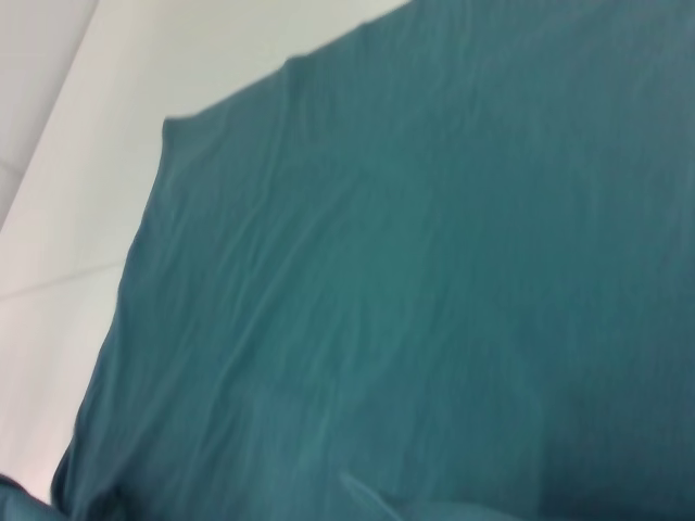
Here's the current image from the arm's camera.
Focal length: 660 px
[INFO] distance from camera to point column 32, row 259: 80cm.
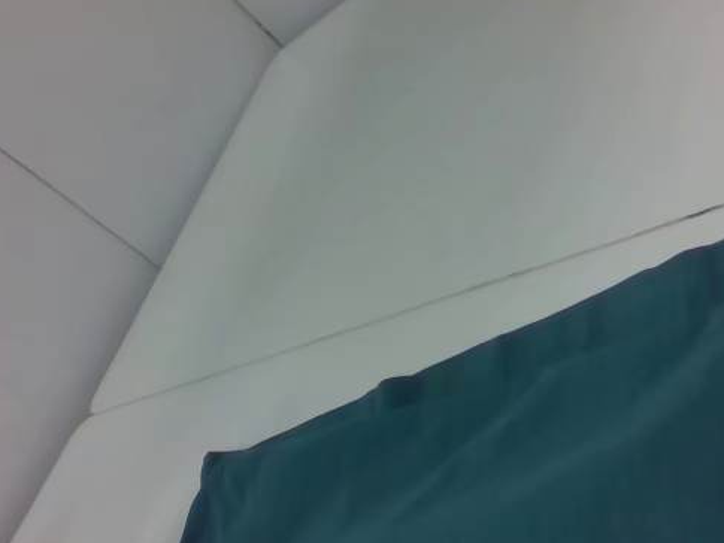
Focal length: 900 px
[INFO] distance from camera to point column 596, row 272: 48cm.
